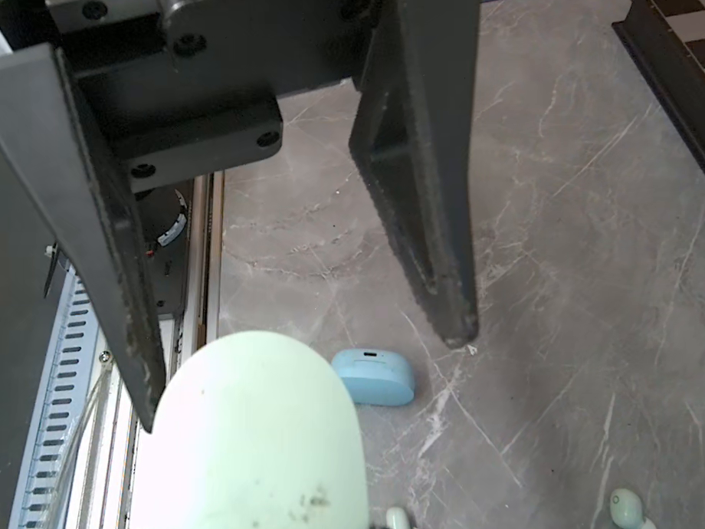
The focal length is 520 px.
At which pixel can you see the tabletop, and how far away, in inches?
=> (x=657, y=412), 15.0 in
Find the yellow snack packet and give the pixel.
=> I don't see any yellow snack packet in this image.
